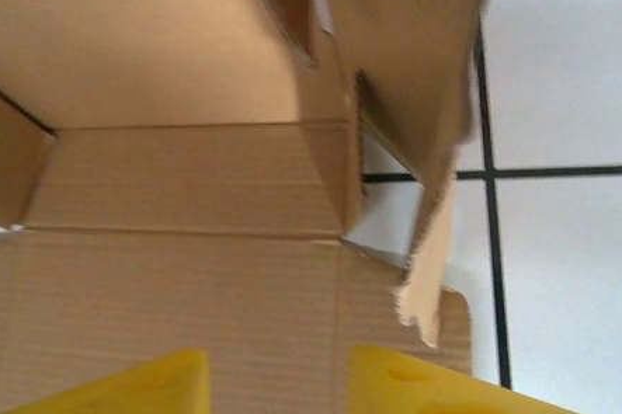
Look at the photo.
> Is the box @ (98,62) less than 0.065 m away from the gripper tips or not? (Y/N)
N
